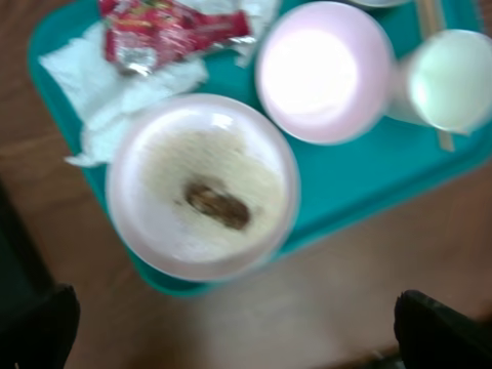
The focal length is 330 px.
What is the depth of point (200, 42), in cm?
29.6
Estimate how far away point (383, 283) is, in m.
0.380
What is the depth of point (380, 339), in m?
0.393
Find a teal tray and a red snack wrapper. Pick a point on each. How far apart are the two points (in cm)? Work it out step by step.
Teal tray: at (353, 186), depth ≈ 35.6 cm
Red snack wrapper: at (159, 31), depth ≈ 29.3 cm
Offset in the image plane ≈ 23.6 cm
Depth offset = 35.6 − 29.3 = 6.3 cm
Straight-line distance = √(offset in the image plane² + depth offset²) = √(23.6² + 6.3²) = 24.4 cm
